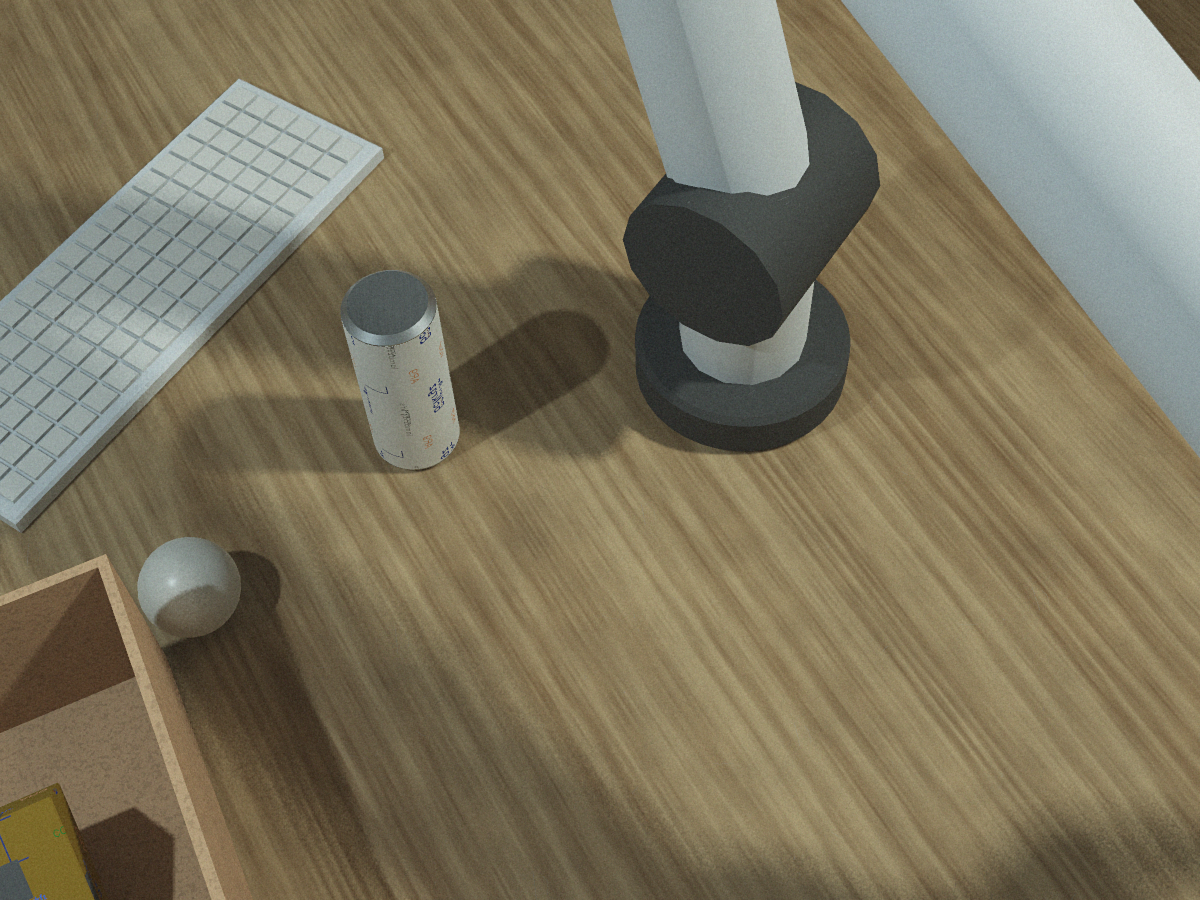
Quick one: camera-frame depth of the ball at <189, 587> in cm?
86.6
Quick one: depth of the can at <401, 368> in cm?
87.5
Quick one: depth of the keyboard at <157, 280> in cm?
103.2
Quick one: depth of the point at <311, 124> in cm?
110.5
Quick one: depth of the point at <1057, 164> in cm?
53.3
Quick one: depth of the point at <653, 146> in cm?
110.8
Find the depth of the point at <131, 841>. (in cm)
83.9
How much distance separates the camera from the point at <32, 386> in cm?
98.8
